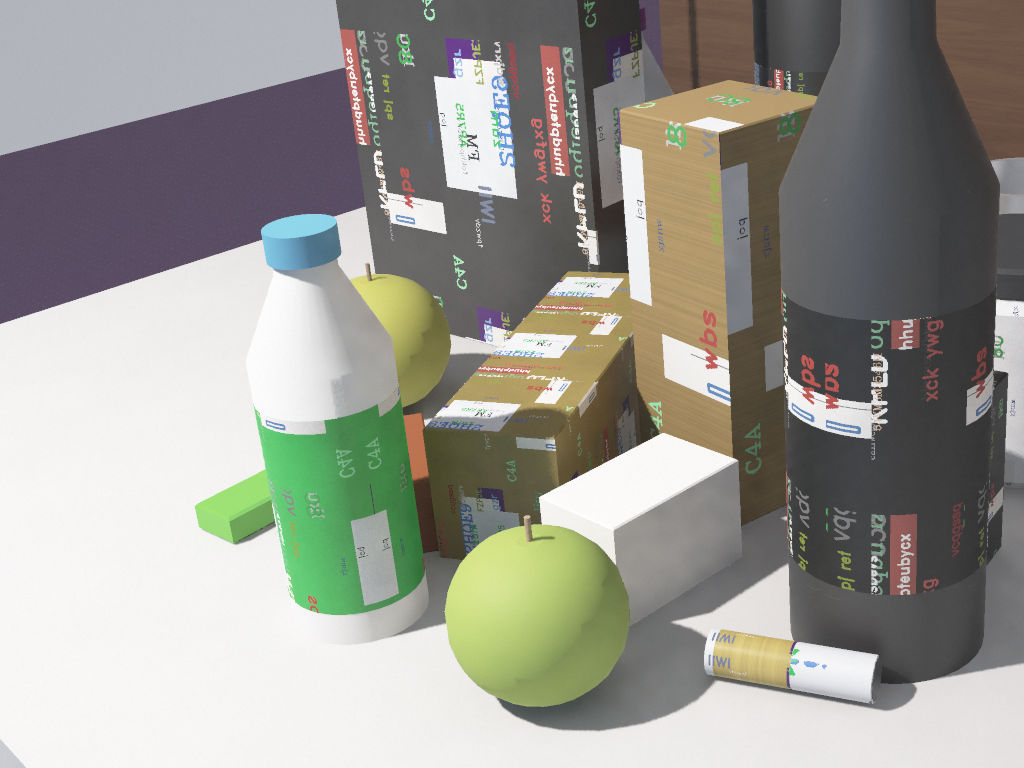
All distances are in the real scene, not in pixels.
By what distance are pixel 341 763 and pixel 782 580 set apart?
0.682 ft

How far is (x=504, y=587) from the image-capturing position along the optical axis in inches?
21.44

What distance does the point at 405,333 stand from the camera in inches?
31.53

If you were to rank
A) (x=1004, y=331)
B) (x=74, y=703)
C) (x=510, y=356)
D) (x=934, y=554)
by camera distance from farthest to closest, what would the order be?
(x=510, y=356) > (x=1004, y=331) > (x=74, y=703) > (x=934, y=554)

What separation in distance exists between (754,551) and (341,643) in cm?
18.8

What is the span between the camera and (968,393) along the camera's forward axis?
52.3 centimetres

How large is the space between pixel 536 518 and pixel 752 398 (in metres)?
0.11

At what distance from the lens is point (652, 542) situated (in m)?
0.61

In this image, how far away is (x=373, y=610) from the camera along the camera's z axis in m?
0.62

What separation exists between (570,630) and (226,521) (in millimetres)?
235

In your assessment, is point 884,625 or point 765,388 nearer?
point 884,625

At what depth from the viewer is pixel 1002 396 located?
2.004ft

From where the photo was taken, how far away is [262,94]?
554.2cm

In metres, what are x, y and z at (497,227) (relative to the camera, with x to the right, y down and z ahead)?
(-0.009, -0.092, 0.873)

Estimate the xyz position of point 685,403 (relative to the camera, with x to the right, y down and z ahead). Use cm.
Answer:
(8.0, 0.9, 68.5)

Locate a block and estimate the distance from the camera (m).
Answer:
[656, 517], 0.611 m

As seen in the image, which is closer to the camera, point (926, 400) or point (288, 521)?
point (926, 400)

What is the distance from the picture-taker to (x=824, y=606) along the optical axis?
0.57 m

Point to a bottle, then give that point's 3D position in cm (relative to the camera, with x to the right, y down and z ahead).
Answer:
(334, 444), at (-7.1, 2.4, 58.9)
